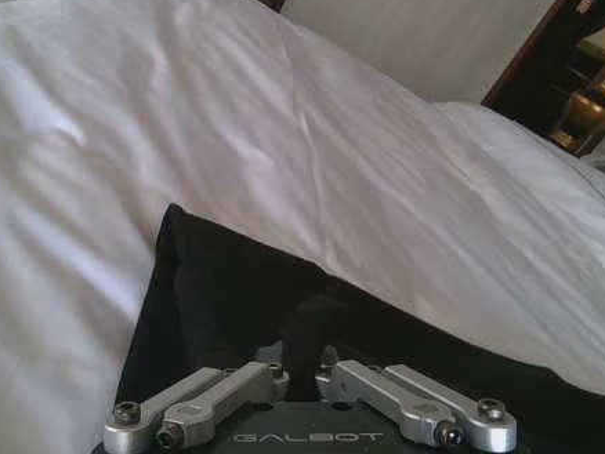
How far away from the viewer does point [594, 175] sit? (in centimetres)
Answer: 141.9
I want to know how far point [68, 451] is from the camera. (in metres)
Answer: 0.212
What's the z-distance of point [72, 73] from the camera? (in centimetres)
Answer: 49.8
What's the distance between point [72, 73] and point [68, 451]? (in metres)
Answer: 0.390
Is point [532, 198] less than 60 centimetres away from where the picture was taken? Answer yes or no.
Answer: No.
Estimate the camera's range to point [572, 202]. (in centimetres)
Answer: 120.6
